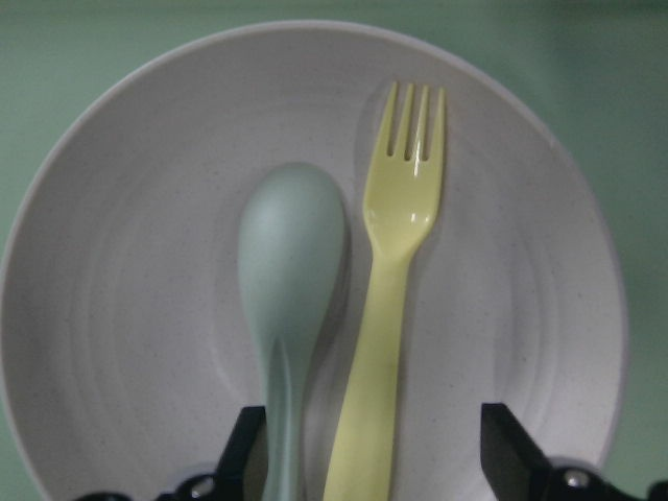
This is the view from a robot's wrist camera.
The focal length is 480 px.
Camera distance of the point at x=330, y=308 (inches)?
6.8in
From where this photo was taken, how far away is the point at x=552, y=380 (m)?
0.160m
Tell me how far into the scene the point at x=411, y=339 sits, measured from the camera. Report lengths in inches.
6.8in
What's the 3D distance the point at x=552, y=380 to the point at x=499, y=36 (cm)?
12.0cm
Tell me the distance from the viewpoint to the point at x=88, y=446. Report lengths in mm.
168mm
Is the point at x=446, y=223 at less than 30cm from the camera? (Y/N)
Y
